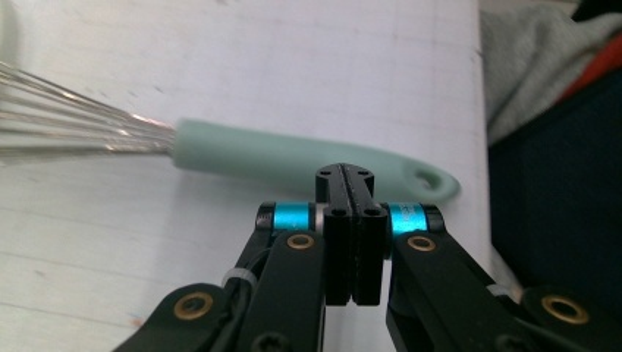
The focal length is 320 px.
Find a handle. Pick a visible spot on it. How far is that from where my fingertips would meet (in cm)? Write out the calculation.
Where the fingertips would meet: pixel (338, 197), depth ~ 11.4 cm
Handle: pixel (294, 157), depth ~ 13.5 cm
Ahead = object depth - fingertip depth = 13.5 - 11.4 = 2.1 cm
Right of the fingertips ~ -1.7 cm
Down from the fingertips ~ -1.5 cm
Straight-line distance = sqrt(ahead**2 + right**2 + down**2) = sqrt(2.1**2 + (-1.7)**2 + (-1.5)**2) = 3.1 cm
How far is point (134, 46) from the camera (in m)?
0.19
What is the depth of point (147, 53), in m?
0.18
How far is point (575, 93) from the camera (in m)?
0.22
